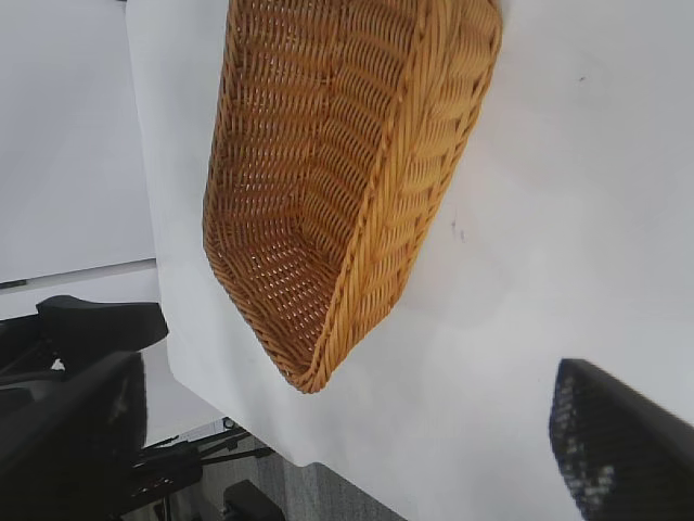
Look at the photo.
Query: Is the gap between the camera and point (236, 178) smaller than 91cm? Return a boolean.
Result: true
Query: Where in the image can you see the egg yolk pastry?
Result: not in view
